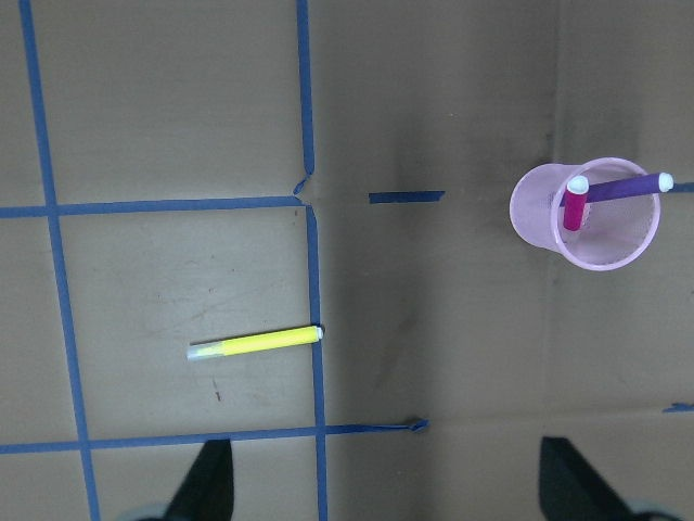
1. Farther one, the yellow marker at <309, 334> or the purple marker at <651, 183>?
The yellow marker lies farther out.
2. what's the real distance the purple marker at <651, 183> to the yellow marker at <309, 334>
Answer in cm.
Roughly 32.1 centimeters in a straight line.
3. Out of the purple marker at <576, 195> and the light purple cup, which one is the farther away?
The light purple cup is farther.
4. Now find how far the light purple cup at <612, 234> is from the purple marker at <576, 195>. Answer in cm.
Best guess: 8.8 centimeters.
